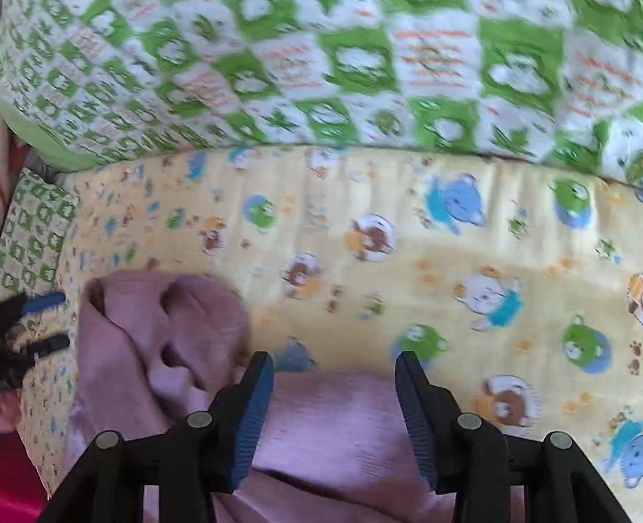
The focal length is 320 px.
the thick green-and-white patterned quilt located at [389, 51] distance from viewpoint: 0.130 m
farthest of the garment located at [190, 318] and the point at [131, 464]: the garment located at [190, 318]
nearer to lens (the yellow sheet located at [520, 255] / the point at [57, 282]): the yellow sheet located at [520, 255]
